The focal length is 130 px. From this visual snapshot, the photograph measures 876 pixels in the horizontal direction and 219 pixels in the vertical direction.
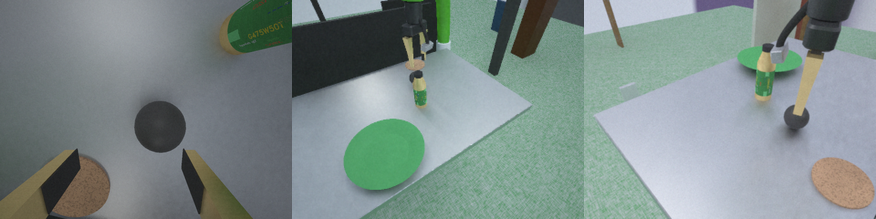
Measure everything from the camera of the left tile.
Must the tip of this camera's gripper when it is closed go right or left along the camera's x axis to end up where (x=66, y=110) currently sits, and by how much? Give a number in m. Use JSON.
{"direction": "left", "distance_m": 0.090}

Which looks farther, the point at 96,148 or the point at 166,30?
the point at 96,148

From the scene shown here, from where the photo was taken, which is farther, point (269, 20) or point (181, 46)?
point (181, 46)

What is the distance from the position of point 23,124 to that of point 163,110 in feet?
0.588

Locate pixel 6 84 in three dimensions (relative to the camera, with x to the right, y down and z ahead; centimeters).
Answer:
(-16.6, -2.9, 15.8)

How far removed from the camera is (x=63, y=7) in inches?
5.61

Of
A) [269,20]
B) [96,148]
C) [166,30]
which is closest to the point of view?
[269,20]

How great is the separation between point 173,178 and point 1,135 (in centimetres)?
24.1

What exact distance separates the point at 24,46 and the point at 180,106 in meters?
0.196

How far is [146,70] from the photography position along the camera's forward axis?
0.162 m

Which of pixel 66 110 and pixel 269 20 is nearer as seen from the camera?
pixel 269 20

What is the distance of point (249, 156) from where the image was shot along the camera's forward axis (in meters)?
0.197

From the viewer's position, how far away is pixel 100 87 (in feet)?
0.537

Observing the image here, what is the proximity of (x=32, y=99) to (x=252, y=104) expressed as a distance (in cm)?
28.3

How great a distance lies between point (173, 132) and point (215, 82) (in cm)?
9.7

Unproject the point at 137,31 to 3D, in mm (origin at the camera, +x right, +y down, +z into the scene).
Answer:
(-10, -89, 151)

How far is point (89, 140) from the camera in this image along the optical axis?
0.179 metres

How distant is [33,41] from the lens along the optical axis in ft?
0.488

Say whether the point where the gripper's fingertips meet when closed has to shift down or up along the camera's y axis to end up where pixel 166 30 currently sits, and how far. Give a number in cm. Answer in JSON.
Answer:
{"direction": "up", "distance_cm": 12.5}

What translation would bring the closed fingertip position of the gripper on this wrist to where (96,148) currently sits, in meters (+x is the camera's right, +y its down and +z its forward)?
(-0.058, 0.021, 0.092)

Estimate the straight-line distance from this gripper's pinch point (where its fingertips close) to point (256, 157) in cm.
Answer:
20.9

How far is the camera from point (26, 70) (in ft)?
0.509

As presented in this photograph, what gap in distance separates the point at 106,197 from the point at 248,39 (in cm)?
25.9

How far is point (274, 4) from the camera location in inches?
3.64

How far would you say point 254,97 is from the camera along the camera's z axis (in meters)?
0.177

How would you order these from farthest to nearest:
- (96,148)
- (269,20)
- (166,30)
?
(96,148) → (166,30) → (269,20)

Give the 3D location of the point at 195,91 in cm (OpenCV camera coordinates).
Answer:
(6.4, -2.4, 17.1)
